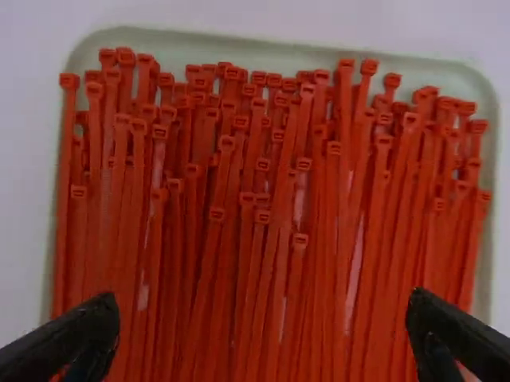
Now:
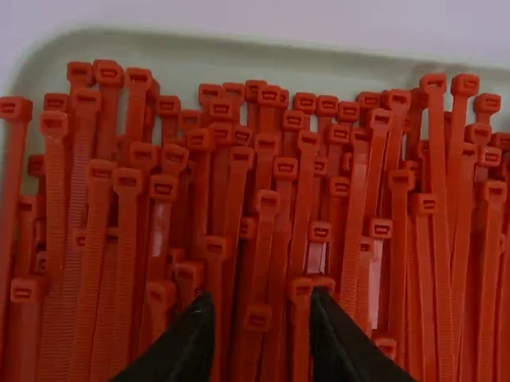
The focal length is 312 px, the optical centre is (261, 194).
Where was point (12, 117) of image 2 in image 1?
[68, 86]
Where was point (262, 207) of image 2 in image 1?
[223, 146]
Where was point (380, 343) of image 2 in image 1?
[298, 236]
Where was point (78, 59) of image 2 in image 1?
[106, 47]
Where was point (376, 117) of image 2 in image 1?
[304, 89]
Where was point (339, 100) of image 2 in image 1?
[283, 77]
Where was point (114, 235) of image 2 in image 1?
[130, 161]
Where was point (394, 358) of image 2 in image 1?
[306, 246]
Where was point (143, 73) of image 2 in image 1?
[147, 57]
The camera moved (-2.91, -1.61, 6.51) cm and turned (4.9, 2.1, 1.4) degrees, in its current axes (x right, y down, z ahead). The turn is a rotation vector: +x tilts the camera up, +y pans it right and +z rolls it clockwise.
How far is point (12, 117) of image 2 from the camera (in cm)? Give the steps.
Same point in image 1: (68, 86)
Lens distortion: small
Without the rotation = (68, 86) rotated by (-4.9, -2.1, -1.4) degrees = (55, 118)
Shift in x = 55 − 12 = 43 px
Pixels from centre = 55 − 261 = -206 px
Depth = (focal length × move right − pixels from centre × move ahead) ÷ shift = (312 × (-2.91) − (-206) × 6.51) ÷ 43 = (-907.92 − (-1341.06)) ÷ 43 = 433.14 ÷ 43 = 10.1 cm
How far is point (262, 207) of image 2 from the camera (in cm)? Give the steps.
Same point in image 1: (223, 146)
Lens distortion: small
Without the rotation = (223, 146) rotated by (-4.9, -2.1, -1.4) degrees = (211, 174)
Shift in x = 211 − 262 = -51 px
Pixels from centre = 211 − 261 = -50 px
Depth = (focal length × move right − pixels from centre × move ahead) ÷ shift = (312 × (-2.91) − (-50) × 6.51) ÷ (-51) = (-907.92 − (-325.5)) ÷ (-51) = -582.42 ÷ (-51) = 11.4 cm
